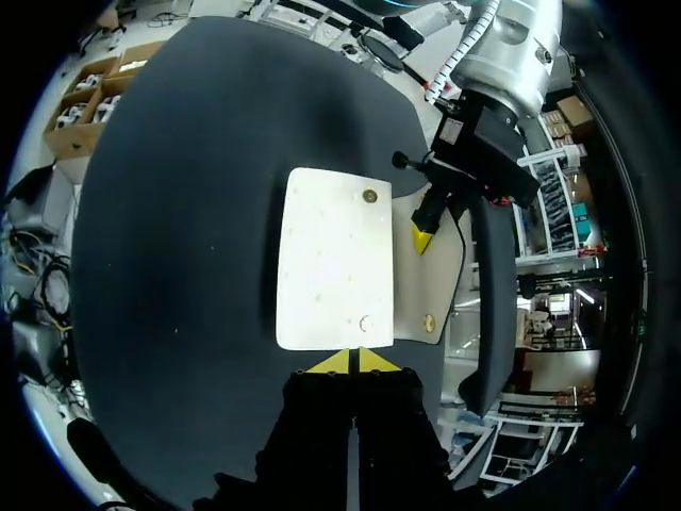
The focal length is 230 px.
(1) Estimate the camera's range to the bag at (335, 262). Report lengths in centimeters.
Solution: 23.6 cm.
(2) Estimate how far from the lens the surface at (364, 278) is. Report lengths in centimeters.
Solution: It's 24.3 cm away.
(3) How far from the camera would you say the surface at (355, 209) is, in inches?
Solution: It's 9.9 in away.
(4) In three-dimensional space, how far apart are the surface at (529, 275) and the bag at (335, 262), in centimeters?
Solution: Somewhere around 172.7 cm.
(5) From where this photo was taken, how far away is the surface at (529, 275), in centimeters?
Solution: 131.5 cm.
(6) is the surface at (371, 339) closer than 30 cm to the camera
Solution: Yes
